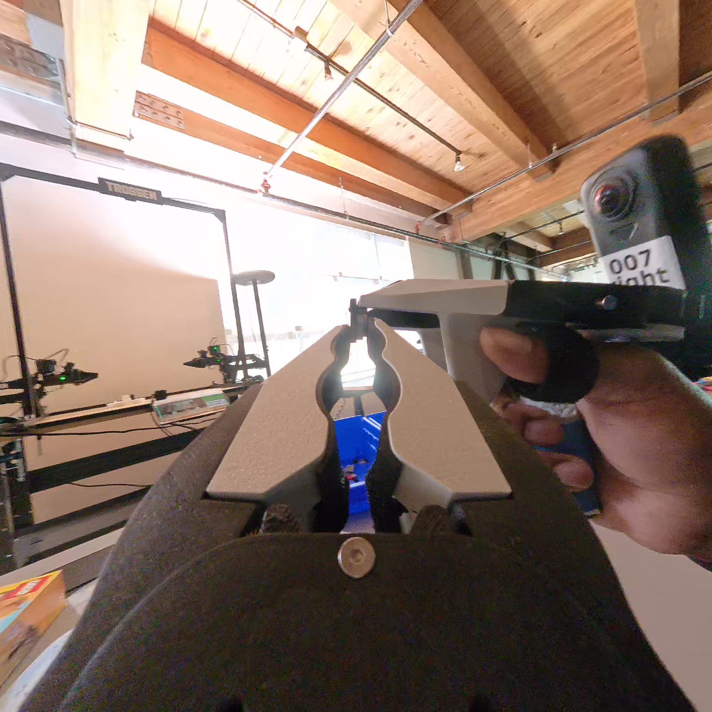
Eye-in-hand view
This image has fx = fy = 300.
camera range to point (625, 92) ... 3.22 m
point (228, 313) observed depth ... 2.84 m
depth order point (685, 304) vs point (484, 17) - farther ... point (484, 17)
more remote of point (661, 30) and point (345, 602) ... point (661, 30)
